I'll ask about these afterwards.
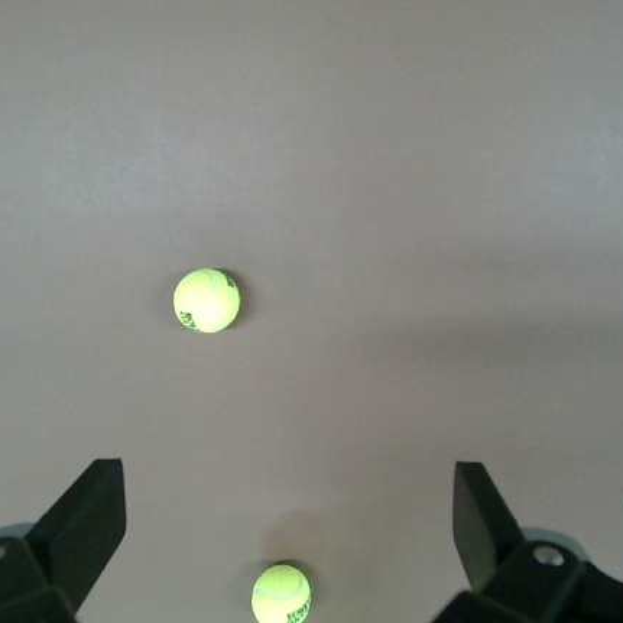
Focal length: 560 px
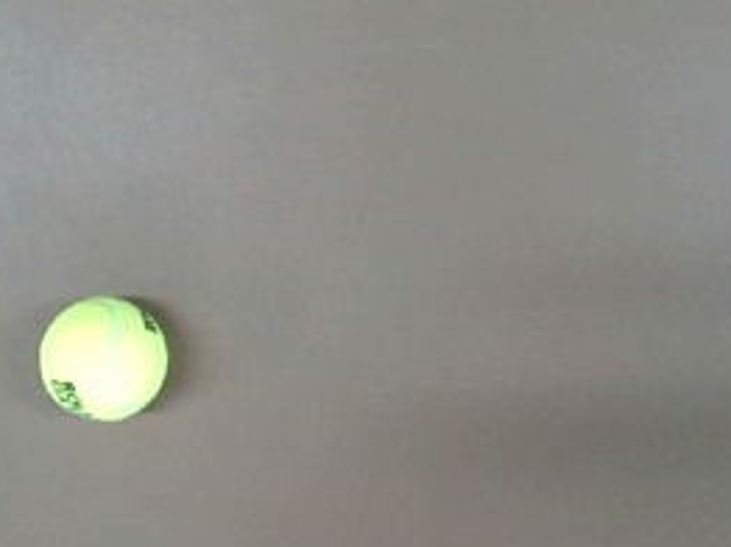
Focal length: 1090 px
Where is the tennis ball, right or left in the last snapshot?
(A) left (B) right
A
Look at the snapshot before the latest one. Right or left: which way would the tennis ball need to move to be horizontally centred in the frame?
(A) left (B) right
B
